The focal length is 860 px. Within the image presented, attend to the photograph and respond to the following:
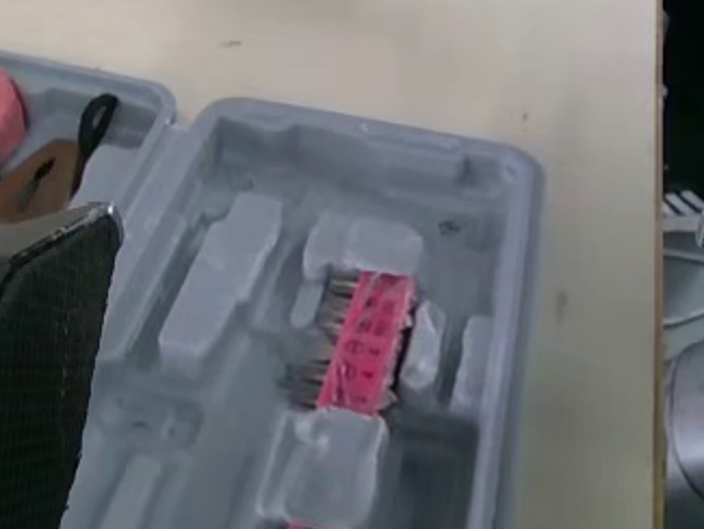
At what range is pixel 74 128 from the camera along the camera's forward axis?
0.296 m

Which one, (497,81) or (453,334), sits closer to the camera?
(453,334)

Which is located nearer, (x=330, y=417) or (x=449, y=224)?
(x=330, y=417)

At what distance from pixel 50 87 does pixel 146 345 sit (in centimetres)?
11.9

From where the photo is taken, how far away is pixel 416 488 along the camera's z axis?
0.724 feet

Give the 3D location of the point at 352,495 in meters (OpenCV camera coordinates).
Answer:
(0.000, 0.054, 0.209)

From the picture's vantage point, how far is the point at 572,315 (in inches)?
10.71

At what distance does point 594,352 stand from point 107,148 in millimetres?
169

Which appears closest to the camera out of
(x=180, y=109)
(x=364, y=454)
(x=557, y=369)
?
(x=364, y=454)

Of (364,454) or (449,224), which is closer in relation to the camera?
(364,454)

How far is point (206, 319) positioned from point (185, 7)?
182mm

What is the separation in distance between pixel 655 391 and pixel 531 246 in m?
0.055

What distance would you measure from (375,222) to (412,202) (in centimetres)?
2.4

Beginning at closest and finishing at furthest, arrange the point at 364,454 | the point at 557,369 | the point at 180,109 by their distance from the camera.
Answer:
the point at 364,454
the point at 557,369
the point at 180,109

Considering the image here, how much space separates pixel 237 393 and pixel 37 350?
0.159 metres

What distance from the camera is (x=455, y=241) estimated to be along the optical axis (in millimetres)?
272

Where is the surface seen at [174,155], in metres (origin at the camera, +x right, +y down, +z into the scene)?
(-0.059, -0.036, 0.278)

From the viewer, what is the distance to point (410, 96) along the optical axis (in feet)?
1.100

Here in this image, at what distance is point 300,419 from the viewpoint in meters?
0.223

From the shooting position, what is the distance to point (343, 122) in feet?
0.957

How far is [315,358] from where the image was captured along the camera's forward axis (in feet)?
0.787

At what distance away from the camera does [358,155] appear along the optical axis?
0.949 ft

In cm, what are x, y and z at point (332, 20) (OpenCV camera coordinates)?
(-0.9, -10.6, 36.6)
